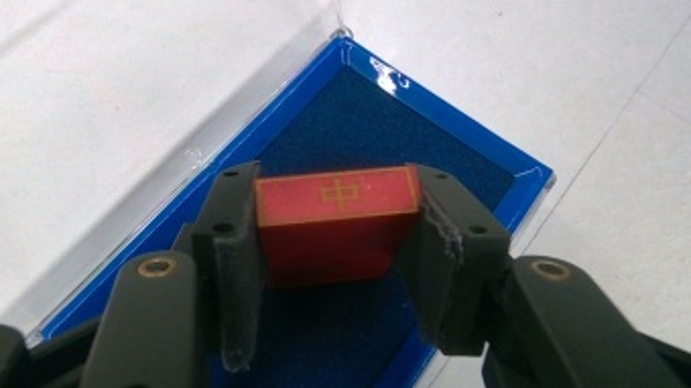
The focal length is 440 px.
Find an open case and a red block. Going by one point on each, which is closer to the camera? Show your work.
Open case: pixel (468, 153), depth ~ 13.7 cm
Red block: pixel (332, 222), depth ~ 8.1 cm
Depths: 8.1 < 13.7
Closer: red block
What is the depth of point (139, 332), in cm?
6.0
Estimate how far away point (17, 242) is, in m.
0.135
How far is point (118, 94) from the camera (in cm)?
15.5
